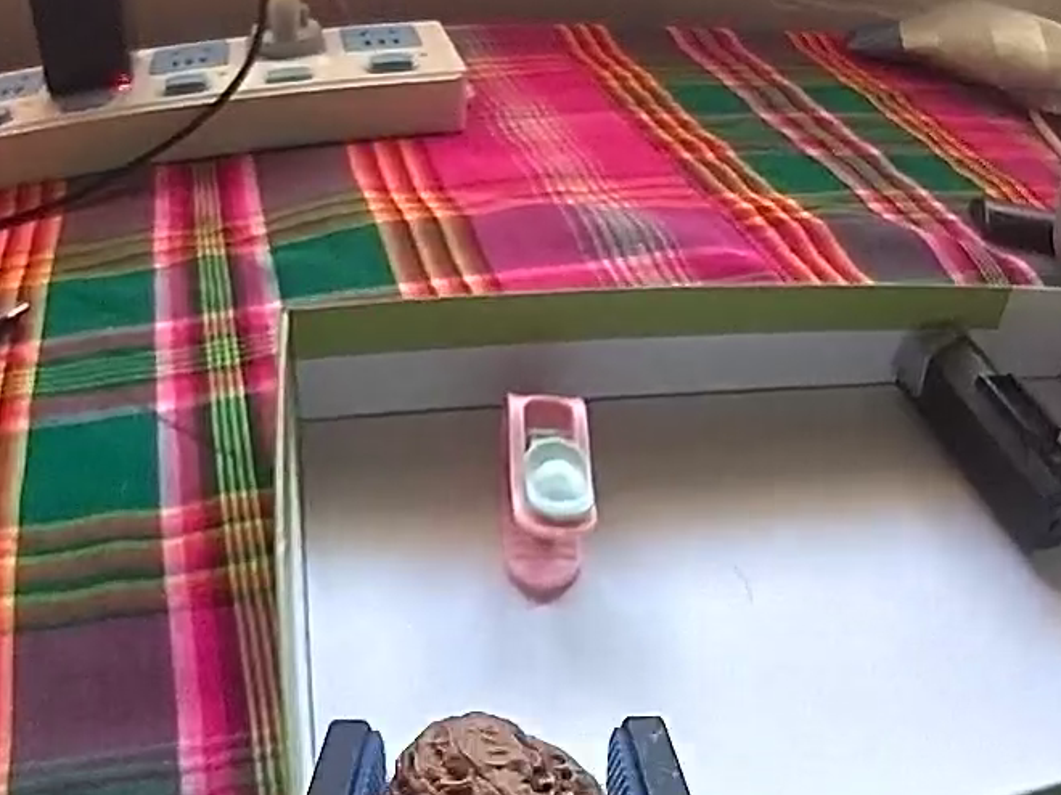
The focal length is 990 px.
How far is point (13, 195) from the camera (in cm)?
34.1
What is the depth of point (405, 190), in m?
0.34
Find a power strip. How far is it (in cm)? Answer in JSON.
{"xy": [380, 74], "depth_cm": 35.9}
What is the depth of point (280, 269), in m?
0.30
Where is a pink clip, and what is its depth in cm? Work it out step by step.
Pixel: (550, 429)
Opposite edges: (548, 598), (551, 396)
Span in the image = √((551 - 548)² + (598 - 396)²) = 202 px
Real span ≈ 4.7 cm
Distance from the camera = focal length × real span / span in the image = 990 × 4.7 / 202 = 23.0 cm
